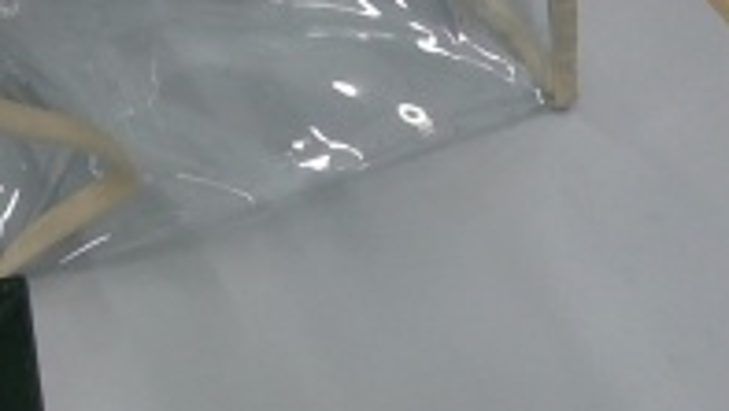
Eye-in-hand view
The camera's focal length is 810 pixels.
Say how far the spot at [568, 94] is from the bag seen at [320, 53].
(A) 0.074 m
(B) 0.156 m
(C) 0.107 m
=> C
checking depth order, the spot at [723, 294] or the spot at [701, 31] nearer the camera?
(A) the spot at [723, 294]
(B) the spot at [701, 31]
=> A
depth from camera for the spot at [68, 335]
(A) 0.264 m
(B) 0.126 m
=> A
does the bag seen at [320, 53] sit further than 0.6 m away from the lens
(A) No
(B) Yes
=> A
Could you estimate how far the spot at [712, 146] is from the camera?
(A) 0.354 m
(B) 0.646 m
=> A
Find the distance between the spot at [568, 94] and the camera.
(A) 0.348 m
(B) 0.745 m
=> A
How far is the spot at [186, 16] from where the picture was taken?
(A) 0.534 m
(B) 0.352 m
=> B
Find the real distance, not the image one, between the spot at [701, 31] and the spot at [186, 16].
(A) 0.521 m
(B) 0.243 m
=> B
